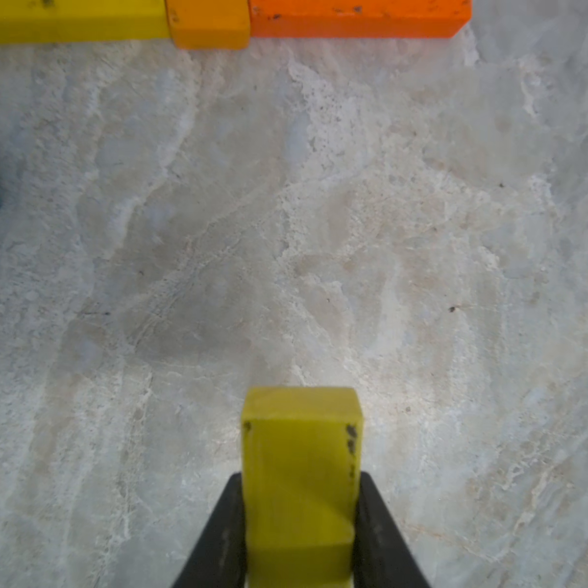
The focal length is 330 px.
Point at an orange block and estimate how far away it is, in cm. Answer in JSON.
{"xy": [387, 19], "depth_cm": 12.6}
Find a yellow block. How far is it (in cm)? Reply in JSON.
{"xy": [302, 425], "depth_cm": 7.5}
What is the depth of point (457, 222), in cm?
15.8
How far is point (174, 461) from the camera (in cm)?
15.0
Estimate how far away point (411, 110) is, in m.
0.15
